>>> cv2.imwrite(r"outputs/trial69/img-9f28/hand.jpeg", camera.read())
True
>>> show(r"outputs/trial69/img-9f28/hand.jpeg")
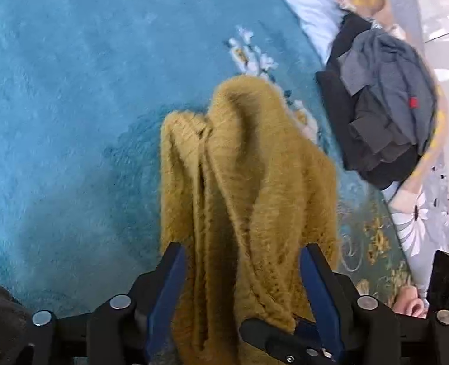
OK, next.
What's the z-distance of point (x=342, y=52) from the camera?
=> 0.474 metres
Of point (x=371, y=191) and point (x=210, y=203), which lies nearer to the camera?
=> point (x=210, y=203)
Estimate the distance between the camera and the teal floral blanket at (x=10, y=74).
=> 0.173 metres
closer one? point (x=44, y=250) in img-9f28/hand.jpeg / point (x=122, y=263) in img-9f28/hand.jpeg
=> point (x=44, y=250) in img-9f28/hand.jpeg
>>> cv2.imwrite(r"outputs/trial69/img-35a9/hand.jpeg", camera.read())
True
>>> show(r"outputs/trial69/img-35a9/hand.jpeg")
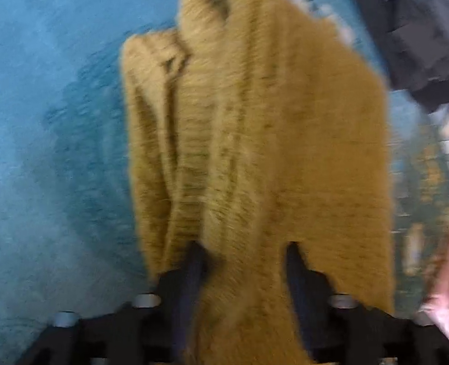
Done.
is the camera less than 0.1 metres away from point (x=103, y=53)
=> no
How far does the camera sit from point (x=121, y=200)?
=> 0.169 metres
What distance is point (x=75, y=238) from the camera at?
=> 0.153 metres
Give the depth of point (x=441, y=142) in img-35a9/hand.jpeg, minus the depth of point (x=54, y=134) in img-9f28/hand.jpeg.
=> 0.233 metres
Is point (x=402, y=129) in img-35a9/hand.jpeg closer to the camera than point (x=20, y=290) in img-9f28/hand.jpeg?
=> no
